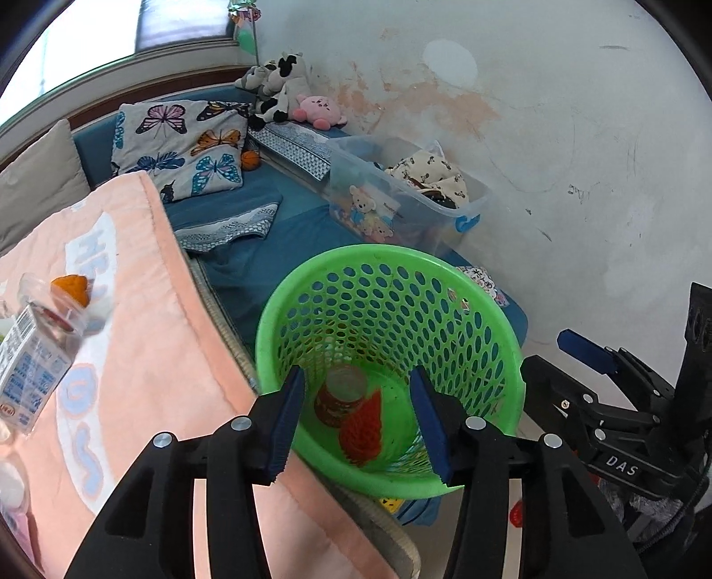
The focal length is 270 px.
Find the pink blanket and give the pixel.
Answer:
(155, 356)

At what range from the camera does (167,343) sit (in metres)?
0.192

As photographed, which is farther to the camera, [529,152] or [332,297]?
[529,152]

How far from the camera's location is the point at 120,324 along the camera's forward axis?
0.621 ft

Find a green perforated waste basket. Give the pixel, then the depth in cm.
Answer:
(489,312), 29.8 cm

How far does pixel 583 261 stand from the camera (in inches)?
22.85

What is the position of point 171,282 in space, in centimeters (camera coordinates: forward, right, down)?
(23.1, -18.4, -2.1)

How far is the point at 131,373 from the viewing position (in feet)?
0.549

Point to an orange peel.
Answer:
(71, 287)

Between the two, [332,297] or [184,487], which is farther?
[332,297]

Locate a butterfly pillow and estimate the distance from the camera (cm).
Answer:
[178,147], 76.0 cm

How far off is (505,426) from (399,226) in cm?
56.1

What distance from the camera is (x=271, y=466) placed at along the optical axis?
0.211 feet

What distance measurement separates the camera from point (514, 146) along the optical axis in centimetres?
58.4

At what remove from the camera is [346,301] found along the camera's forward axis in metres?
0.360

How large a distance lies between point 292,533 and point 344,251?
0.908ft

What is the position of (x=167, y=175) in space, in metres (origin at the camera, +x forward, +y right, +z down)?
(0.754, -0.692, -0.469)

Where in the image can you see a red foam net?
(362, 430)

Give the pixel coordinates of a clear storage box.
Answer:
(400, 200)

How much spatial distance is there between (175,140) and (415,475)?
1196 mm

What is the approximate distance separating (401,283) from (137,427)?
0.331 meters

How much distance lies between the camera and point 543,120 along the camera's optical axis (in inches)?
18.79

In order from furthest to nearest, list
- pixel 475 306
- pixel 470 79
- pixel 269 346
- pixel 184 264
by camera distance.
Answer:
pixel 470 79 → pixel 475 306 → pixel 184 264 → pixel 269 346
